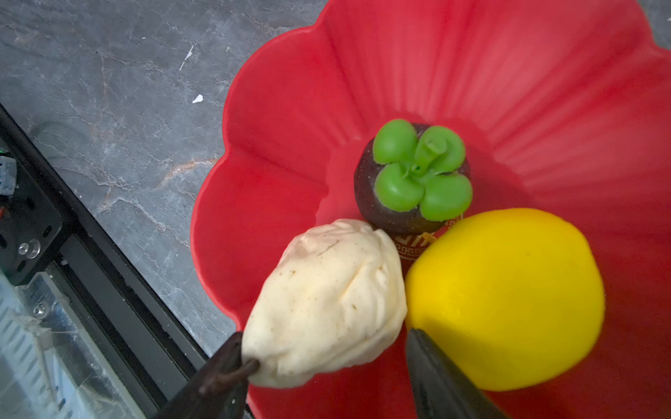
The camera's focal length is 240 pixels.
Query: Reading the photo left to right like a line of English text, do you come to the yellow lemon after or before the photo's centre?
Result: after
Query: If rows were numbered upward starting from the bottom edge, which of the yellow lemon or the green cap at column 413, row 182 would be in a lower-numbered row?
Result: the yellow lemon
